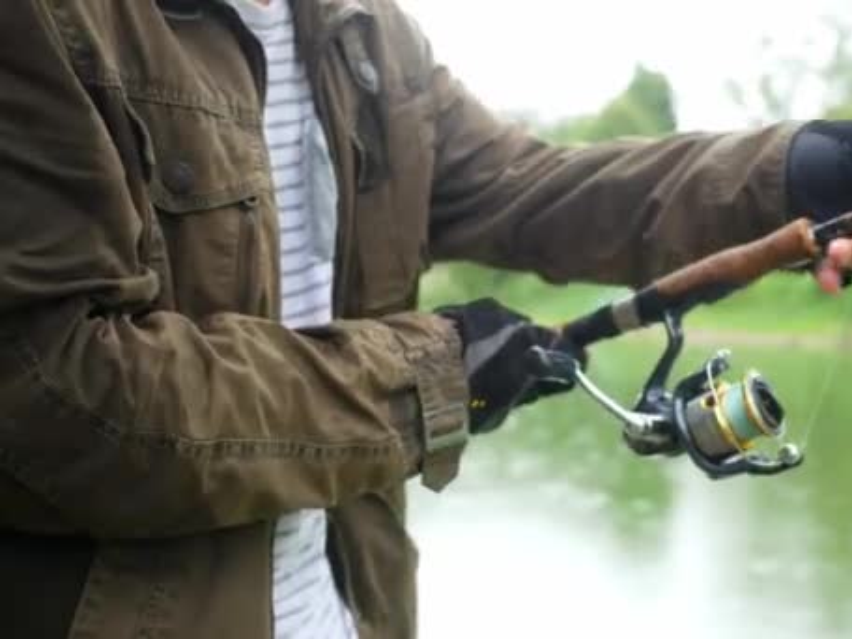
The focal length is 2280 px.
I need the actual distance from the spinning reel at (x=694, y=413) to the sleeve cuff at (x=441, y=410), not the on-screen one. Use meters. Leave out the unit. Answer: 0.22
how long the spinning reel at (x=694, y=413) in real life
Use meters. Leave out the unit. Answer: 0.23
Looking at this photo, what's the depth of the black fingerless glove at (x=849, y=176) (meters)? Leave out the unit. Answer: 1.87
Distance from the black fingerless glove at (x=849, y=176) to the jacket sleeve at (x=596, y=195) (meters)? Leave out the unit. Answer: 0.23
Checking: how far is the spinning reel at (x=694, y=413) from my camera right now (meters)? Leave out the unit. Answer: 1.83
